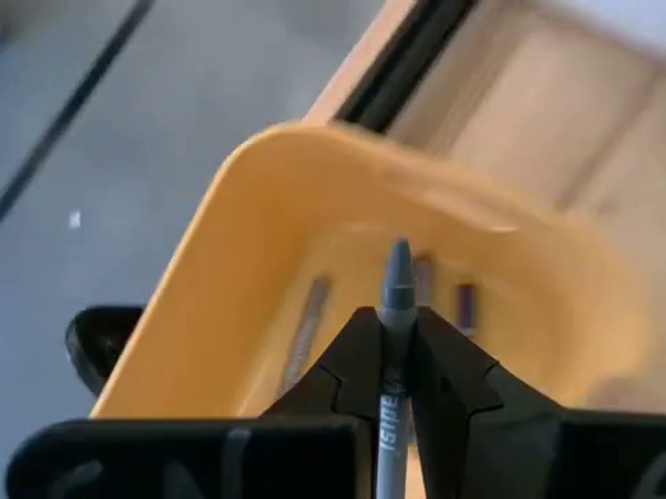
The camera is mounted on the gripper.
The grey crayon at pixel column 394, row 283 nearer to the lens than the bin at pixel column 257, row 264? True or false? true
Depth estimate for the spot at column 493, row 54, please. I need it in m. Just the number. 0.222
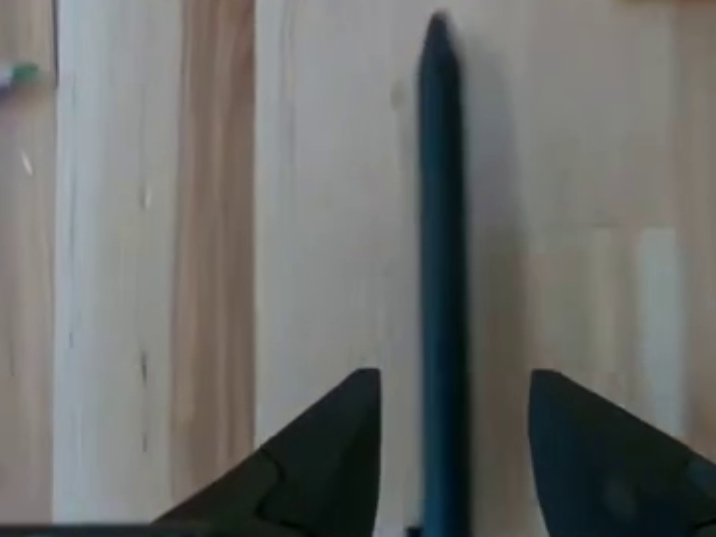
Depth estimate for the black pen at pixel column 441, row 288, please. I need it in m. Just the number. 0.129
